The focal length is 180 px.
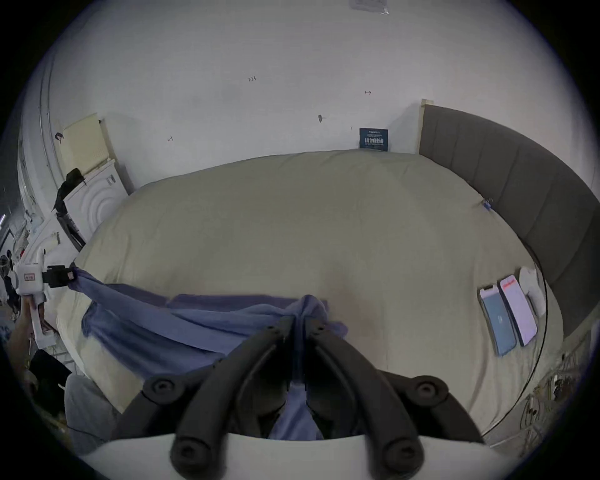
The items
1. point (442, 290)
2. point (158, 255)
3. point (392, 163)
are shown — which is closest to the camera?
point (442, 290)

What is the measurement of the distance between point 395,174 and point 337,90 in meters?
0.579

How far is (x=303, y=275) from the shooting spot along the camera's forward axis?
0.300m

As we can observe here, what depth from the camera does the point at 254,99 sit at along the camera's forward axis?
0.740 m

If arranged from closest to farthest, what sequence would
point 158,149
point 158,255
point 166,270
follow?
point 166,270, point 158,255, point 158,149

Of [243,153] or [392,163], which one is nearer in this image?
[392,163]

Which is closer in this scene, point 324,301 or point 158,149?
point 324,301

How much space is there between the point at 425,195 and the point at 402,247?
0.830 ft

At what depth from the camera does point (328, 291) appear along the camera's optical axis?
272 mm

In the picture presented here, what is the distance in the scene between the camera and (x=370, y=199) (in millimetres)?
446

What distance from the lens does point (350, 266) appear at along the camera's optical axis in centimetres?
30.3

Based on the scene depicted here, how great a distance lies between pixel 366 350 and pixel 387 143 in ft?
3.530

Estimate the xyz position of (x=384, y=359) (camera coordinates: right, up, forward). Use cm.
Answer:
(11.3, -16.0, 18.5)

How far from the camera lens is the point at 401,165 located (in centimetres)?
62.7

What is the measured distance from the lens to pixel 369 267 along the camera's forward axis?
0.966 feet

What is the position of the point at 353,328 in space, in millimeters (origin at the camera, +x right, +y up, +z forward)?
(75, -126, 225)

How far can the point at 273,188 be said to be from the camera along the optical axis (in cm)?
56.0

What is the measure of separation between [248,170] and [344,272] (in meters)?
0.668

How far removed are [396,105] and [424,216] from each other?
806 mm

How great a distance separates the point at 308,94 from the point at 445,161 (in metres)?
0.749

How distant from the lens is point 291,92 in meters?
0.719

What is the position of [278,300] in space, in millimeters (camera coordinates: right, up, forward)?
(-34, -95, 269)
